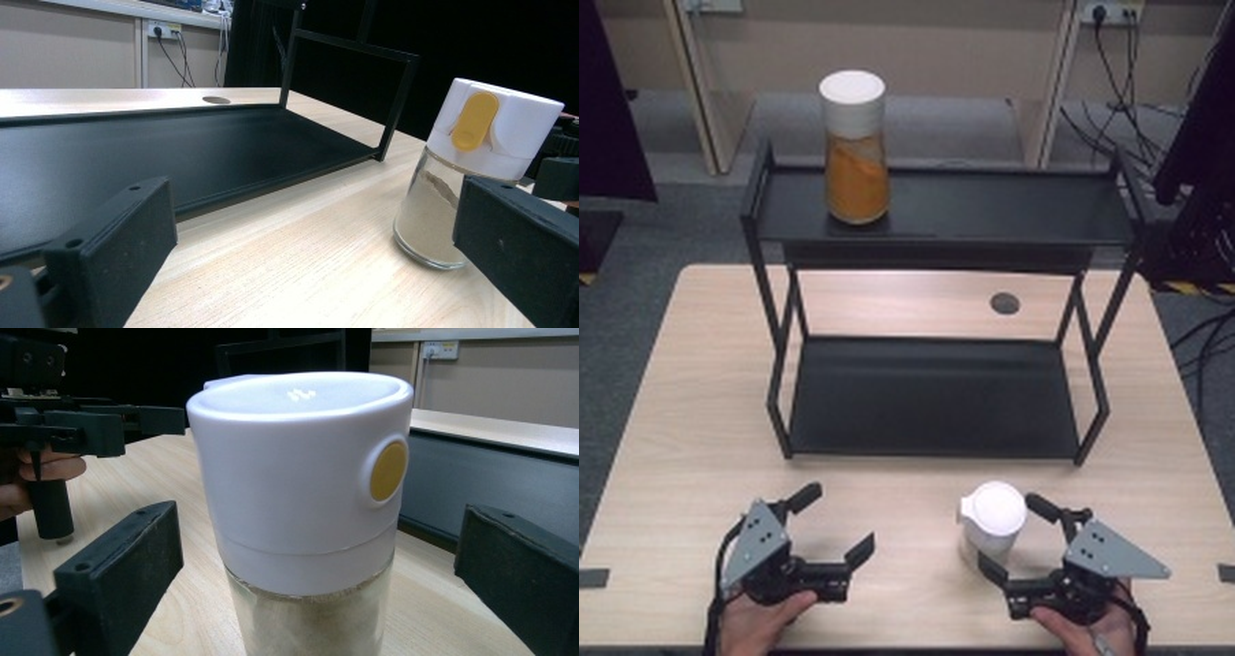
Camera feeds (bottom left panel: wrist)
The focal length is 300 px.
In terms of distance to the camera, between the spot at pixel <476, 515> and the spot at pixel <146, 458> the larger belongs to the spot at pixel <146, 458>.
Depth comparison of the spot at pixel <125, 491> and the spot at pixel <38, 466>: the farther is the spot at pixel <125, 491>.
From the viewpoint of this photo, the spot at pixel <428, 376> is 56 in away.
Straight-line distance, the spot at pixel <428, 376> to the spot at pixel <38, 466>: 62 in.
The spot at pixel <44, 509> lies at roughly 9 in from the camera.
The z-distance from the camera to the spot at pixel <459, 356> is 51 in.
